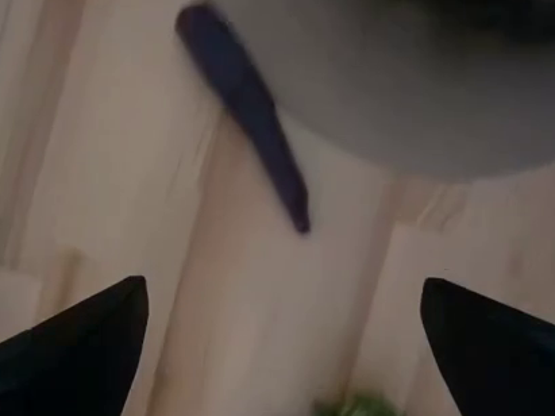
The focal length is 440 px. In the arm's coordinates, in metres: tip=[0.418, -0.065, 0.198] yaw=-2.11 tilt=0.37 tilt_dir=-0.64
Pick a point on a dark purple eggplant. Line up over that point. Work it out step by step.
Dark purple eggplant: at (243, 114)
Going straight down, the gripper lands at: (257, 259)
Gap right in the picture ≈ -0.011 m
Gap up in the picture ≈ 0.095 m
Picture right, in the arm's axes = (cos(yaw), sin(yaw)) = (cos(-2.11), sin(-2.11)) = (-0.513, -0.858)
Picture up, in the arm's axes = (-sin(yaw), cos(yaw)) = (0.858, -0.513)
Move = gap right · picture right + gap up · picture up = -0.011 · (-0.513, -0.858) + 0.095 · (0.858, -0.513) = (0.087, -0.039) m
Target = tip + move = (0.418, -0.065) + (0.087, -0.039) = (0.505, -0.104) m
Length of the move = √(0.087² + (-0.039)²) = 0.095 m
Lined up before the move (within 0.02 m)? 0.095 ≥ 0.02, so no
